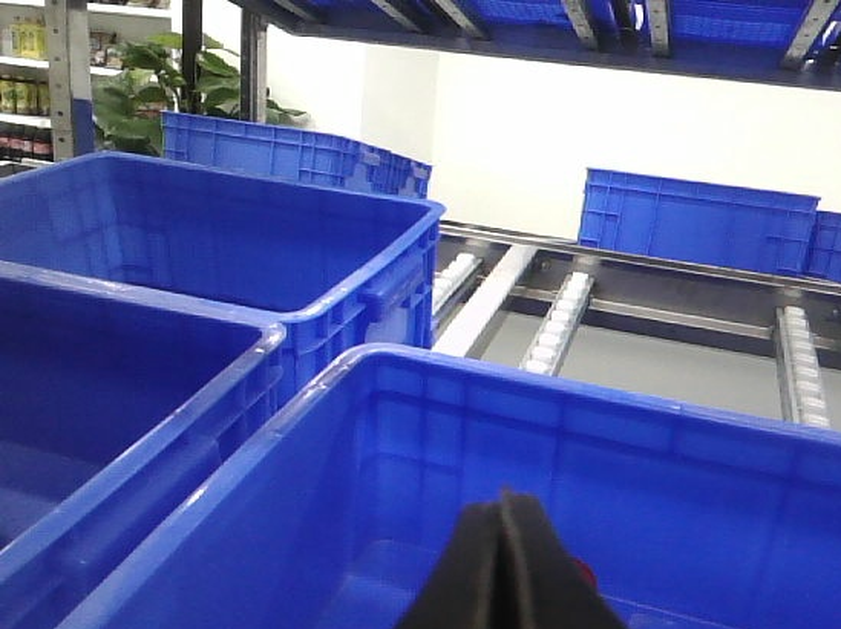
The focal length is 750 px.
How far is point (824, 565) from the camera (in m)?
0.468
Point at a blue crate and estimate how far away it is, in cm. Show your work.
Location: (641, 215)
Endpoints: (584, 207), (809, 237)
Apparent size = sqrt((809 - 584)^2 + (237 - 207)^2) = 227 px
Actual size: about 41.7 cm
Depth = focal length * actual size / apparent size = 750 * 41.7 / 227 = 137.8 cm
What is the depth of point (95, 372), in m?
0.571
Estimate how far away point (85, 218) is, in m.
0.863
